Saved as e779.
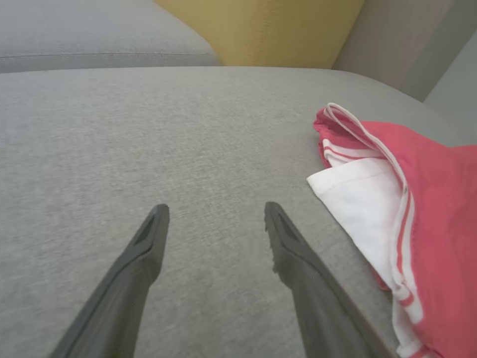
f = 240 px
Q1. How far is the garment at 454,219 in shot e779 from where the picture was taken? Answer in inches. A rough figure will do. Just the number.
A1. 7

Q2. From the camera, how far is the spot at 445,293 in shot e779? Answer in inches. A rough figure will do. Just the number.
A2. 5

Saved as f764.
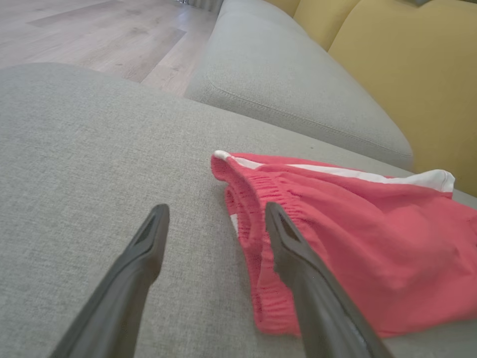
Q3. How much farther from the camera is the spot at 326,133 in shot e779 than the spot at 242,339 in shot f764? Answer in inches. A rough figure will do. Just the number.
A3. 4

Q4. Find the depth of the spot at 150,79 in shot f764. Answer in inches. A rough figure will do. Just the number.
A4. 46

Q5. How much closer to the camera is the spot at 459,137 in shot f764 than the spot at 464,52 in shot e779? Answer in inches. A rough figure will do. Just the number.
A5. 5

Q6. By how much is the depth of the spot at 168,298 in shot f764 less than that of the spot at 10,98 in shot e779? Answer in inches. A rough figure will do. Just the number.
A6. 2

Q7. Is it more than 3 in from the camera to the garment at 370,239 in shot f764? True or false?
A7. true

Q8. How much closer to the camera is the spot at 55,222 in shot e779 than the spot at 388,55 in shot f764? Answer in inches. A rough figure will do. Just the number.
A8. 31

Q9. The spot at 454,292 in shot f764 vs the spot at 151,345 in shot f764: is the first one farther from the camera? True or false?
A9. true

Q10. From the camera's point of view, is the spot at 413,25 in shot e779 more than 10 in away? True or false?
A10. true

